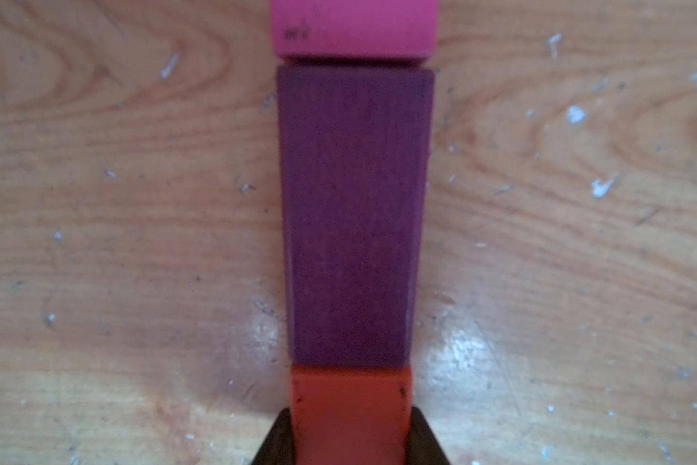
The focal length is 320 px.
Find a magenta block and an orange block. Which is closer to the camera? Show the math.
Magenta block: pixel (345, 8), depth: about 5.4 cm
Orange block: pixel (351, 405), depth: about 7.6 cm
Depths: 5.4 < 7.6
Answer: magenta block
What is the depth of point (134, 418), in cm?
10.1
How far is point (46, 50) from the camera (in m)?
0.071
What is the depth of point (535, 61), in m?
0.070
